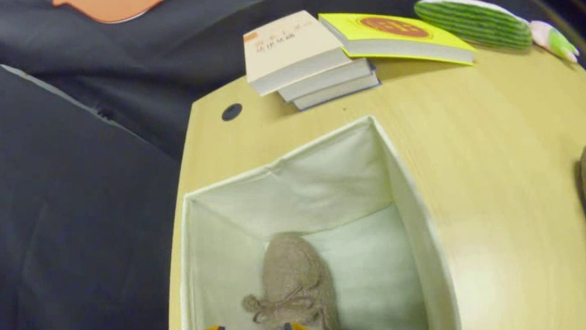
Input: What's the camera's distance to pixel (245, 182)? (in centimeters) Tell me briefly.
Output: Pixel (245, 182) sits 23.8 centimeters from the camera.
Input: In this picture, how far from the camera is pixel (291, 160)? (in centimeters) Tell me briefly.
Output: The distance from the camera to pixel (291, 160) is 22.7 centimeters.
Input: closer one? pixel (69, 123) / pixel (124, 107)
Tell me briefly.
Output: Of pixel (69, 123) and pixel (124, 107), the camera is closer to pixel (69, 123).
Input: Depth to pixel (63, 84), please. (in centimeters) Tell me briefly.
Output: Pixel (63, 84) appears at a camera distance of 61.8 centimeters.
Input: What depth does the camera see pixel (216, 69) at? (in centimeters) Tell me briefly.
Output: In camera coordinates, pixel (216, 69) has a depth of 73.4 centimeters.
